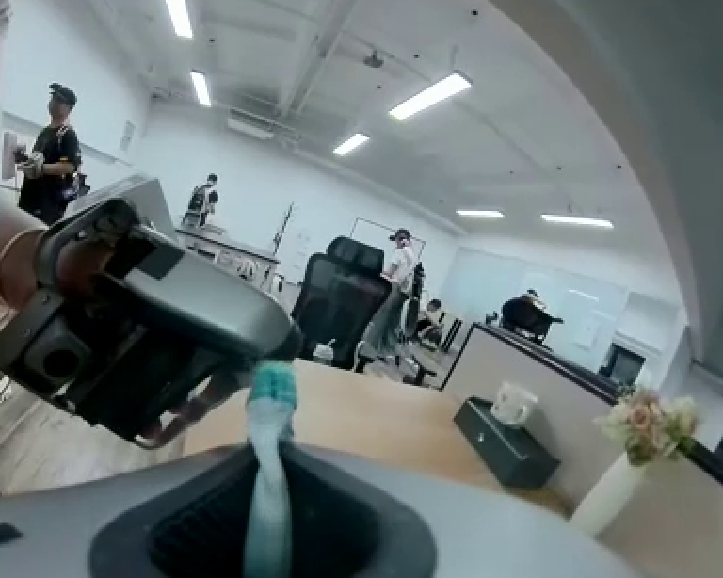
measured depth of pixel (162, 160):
14.3 feet.
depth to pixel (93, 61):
7.0 feet.
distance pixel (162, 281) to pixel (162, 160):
20.3 feet.
